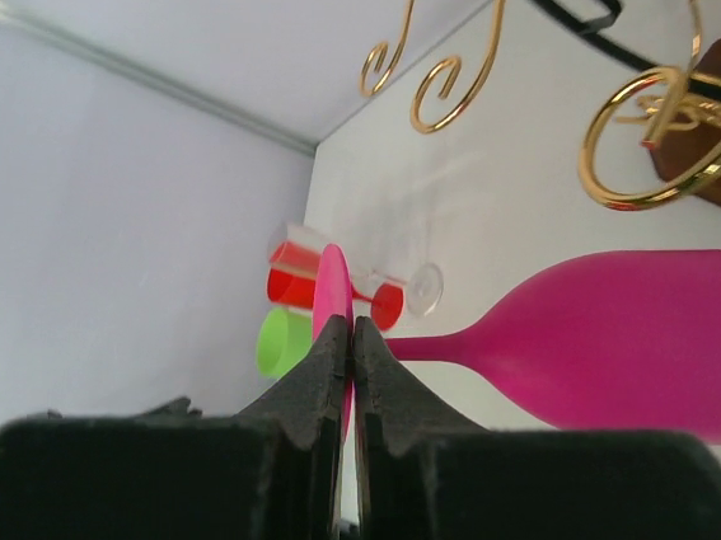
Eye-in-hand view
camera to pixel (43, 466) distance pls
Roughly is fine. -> 0.03 m.
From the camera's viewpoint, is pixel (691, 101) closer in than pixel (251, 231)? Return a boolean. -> True
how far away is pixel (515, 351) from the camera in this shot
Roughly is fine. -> 0.18 m.
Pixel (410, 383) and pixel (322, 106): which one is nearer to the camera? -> Pixel (410, 383).
